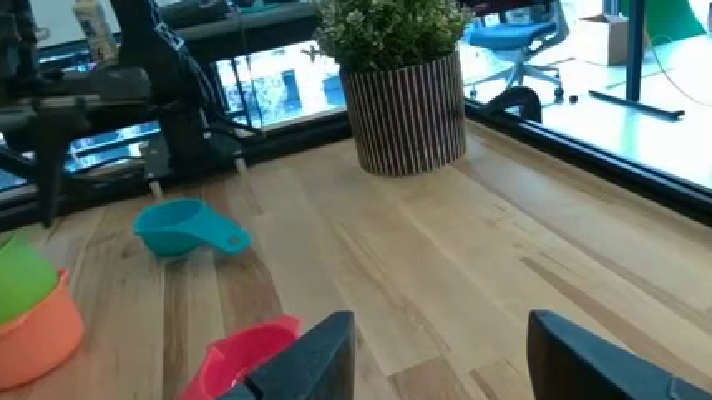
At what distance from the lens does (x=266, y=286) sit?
44.0 centimetres

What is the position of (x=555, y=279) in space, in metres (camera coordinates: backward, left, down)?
(-0.371, -0.143, 0.057)

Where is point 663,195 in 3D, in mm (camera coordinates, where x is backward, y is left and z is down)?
(-435, -260, -5)

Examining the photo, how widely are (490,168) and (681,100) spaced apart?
3367mm

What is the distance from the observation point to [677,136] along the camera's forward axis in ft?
9.281

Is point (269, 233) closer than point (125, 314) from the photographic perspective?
No

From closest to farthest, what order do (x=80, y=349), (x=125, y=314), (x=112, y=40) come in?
(x=80, y=349)
(x=125, y=314)
(x=112, y=40)

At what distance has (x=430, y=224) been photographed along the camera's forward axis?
0.482m

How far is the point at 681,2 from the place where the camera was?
3.440 m

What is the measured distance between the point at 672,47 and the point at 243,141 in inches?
167.67

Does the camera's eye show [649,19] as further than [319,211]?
Yes

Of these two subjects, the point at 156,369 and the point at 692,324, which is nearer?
the point at 692,324

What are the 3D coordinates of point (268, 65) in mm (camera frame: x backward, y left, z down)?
(-1150, 179, -276)

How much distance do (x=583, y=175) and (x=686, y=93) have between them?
343.8 centimetres

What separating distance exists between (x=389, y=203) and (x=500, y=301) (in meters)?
0.203

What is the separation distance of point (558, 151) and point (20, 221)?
64.3 cm

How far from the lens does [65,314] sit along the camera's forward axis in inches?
15.52

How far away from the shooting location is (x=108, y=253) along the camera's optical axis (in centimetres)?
55.8

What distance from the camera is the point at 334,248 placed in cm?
47.7

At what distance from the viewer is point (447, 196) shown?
1.739 ft

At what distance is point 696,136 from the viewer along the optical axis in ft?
9.118

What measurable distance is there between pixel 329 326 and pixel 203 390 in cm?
23.1

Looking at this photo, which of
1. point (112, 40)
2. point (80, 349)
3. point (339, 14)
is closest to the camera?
point (80, 349)
